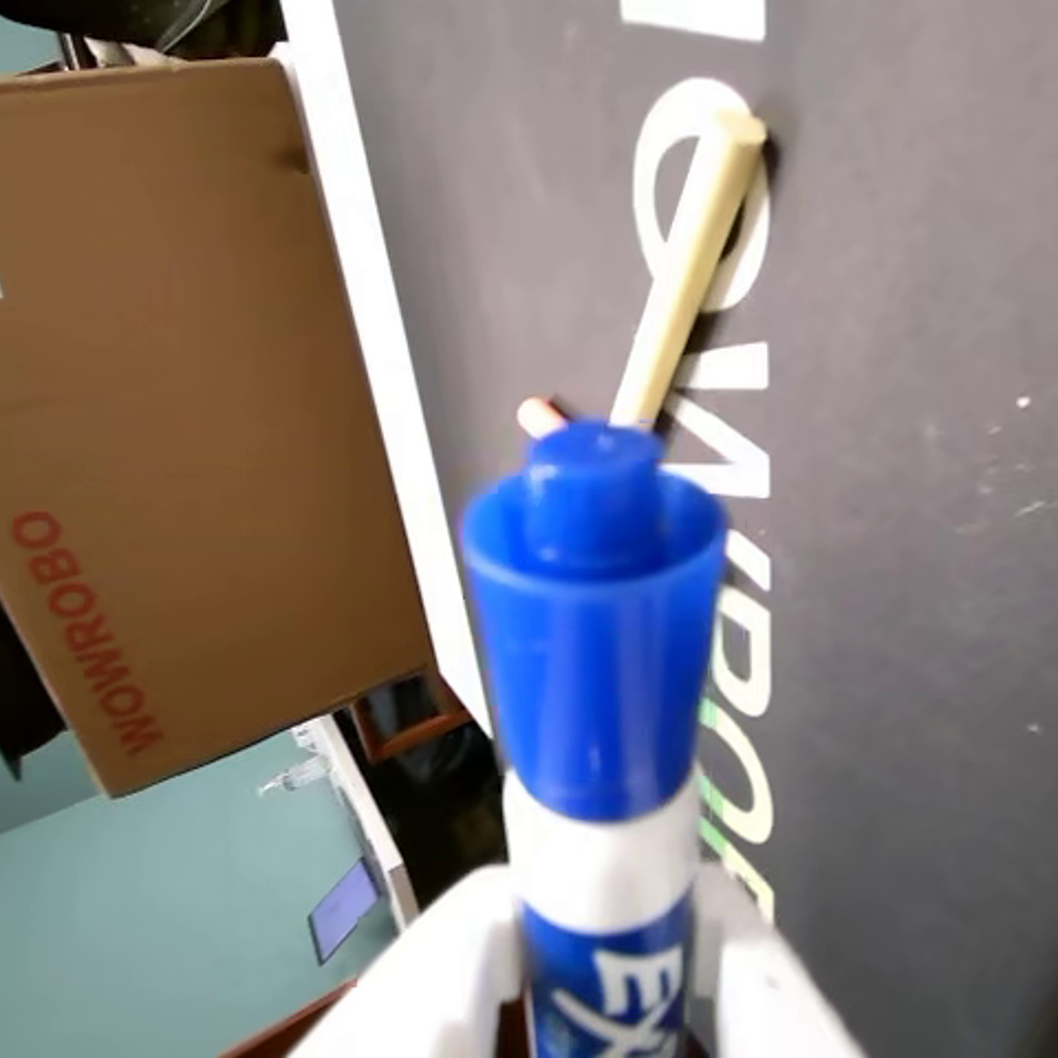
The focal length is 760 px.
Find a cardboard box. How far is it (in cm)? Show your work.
Location: (153, 397)
Opposite edges: (65, 73), (230, 752)
Apparent size = √((230 - 65)² + (752 - 73)²) = 699 px
True size ≈ 38.4 cm
Depth = focal length × true size / apparent size = 760 × 38.4 / 699 = 41.8 cm
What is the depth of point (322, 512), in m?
0.483
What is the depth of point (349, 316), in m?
0.458
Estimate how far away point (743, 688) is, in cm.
17.5
